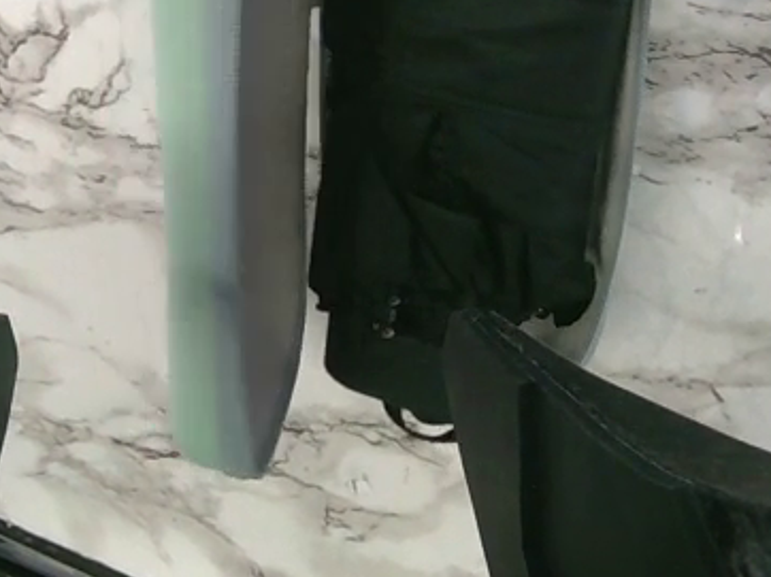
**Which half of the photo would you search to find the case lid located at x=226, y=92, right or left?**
Left

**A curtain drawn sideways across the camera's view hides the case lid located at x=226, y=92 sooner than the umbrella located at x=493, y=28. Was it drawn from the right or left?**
Left

